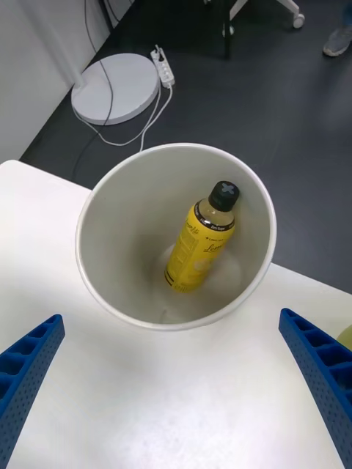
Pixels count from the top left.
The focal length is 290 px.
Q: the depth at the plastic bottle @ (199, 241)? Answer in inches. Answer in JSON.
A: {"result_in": 14.3}
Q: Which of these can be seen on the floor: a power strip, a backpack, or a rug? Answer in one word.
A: Strip
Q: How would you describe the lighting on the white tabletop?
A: Bright, with some glare
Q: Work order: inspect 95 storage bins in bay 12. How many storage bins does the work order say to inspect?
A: The work order says to inspect 95 storage bins.
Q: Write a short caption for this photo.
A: Yellow bottle inside a white bin
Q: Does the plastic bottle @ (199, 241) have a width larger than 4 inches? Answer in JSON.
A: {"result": false}
